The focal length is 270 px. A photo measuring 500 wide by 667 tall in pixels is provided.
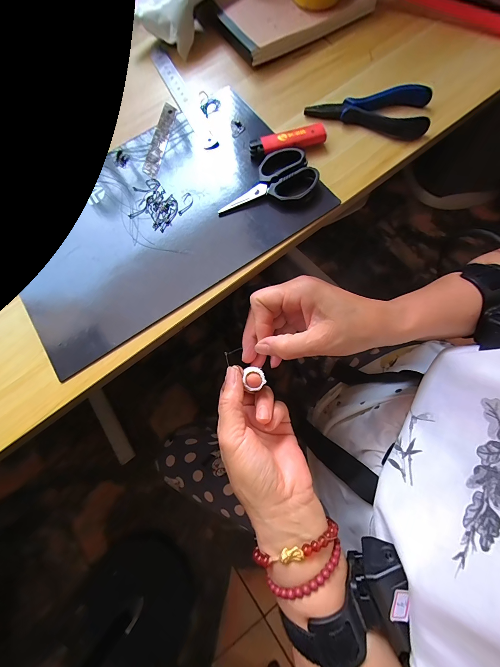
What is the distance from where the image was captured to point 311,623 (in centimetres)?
19.0

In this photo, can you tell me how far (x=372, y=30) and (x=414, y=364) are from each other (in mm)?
434

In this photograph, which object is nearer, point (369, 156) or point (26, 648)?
point (369, 156)

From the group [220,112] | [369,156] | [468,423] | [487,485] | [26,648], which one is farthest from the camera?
[26,648]

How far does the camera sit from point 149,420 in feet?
3.348

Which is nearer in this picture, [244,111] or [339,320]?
[339,320]

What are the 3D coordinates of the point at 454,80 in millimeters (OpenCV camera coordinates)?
(228, -283, 299)

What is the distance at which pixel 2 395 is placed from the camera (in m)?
0.230

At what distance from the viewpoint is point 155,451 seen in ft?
3.265

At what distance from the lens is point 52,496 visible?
0.964m

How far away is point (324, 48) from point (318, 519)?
495 millimetres

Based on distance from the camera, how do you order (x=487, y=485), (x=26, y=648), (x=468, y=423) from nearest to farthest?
(x=487, y=485)
(x=468, y=423)
(x=26, y=648)

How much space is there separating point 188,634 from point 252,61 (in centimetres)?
135.8

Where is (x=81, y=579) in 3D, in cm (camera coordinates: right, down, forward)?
(-58.5, 85.3, 92.6)

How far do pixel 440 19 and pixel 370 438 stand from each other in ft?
1.657

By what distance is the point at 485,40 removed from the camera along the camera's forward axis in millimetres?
311

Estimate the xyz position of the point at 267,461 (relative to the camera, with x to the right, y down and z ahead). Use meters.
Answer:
(0.014, 0.103, 0.216)

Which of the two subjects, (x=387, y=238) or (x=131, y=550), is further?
(x=387, y=238)

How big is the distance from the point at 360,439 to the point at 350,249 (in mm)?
1027

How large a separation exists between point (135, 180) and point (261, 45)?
0.207m

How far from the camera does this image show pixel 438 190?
1.201m

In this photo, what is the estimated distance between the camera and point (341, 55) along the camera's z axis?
31.7cm

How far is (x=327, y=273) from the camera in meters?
1.137
